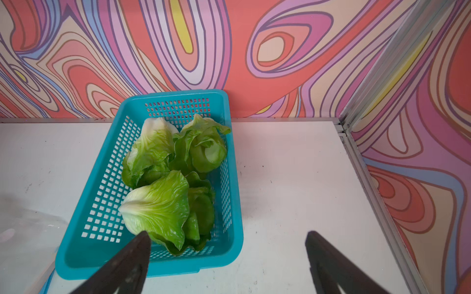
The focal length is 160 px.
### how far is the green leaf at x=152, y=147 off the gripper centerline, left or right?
Left 0.154m

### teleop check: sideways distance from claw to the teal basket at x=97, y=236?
Left 0.224m

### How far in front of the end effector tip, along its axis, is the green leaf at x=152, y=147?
About 0.234m

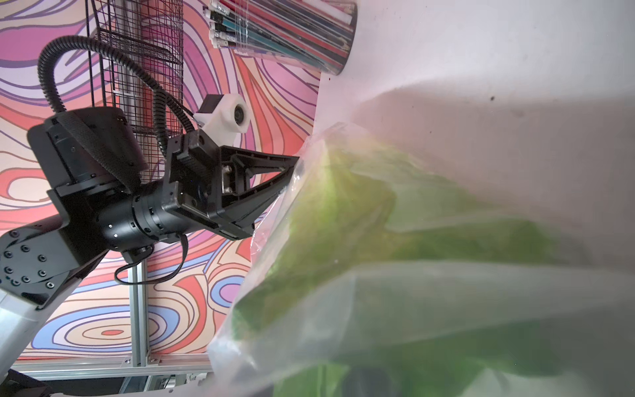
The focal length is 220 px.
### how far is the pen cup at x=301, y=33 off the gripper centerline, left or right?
Left 0.010m

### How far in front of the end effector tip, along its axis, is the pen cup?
About 0.279m

